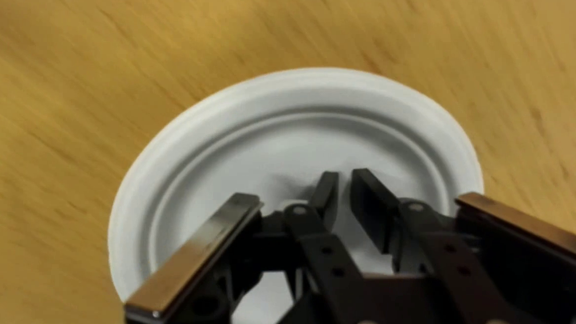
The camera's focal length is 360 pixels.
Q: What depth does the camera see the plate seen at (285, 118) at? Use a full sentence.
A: The plate seen at (285, 118) has a depth from the camera of 0.142 m.
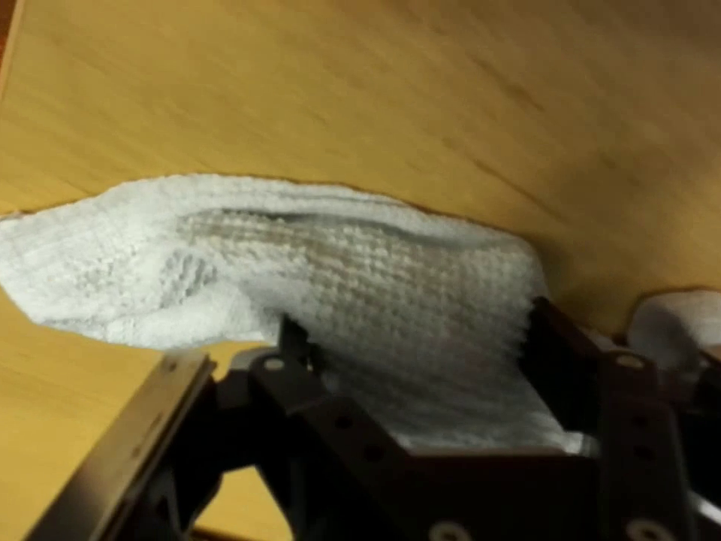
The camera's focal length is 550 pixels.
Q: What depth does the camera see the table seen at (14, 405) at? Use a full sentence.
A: The table seen at (14, 405) has a depth from the camera of 0.256 m.
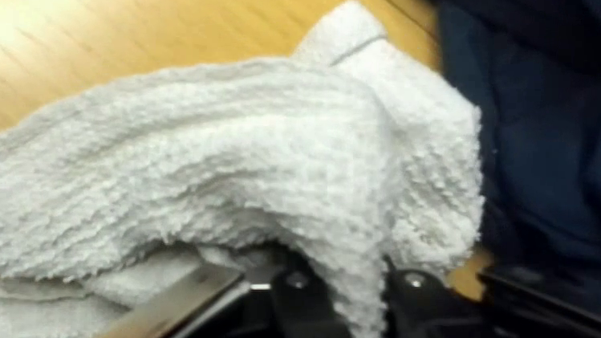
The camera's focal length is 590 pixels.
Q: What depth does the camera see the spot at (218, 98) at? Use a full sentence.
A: The spot at (218, 98) has a depth from the camera of 0.140 m.
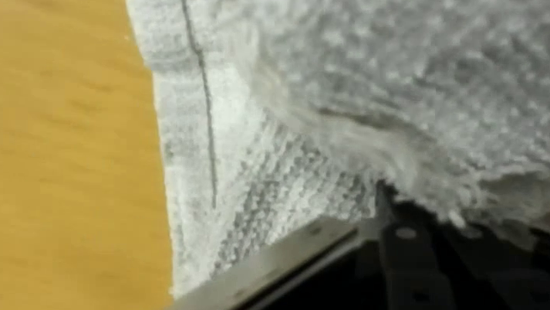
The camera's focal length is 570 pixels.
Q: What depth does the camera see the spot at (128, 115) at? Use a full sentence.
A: The spot at (128, 115) has a depth from the camera of 0.168 m.
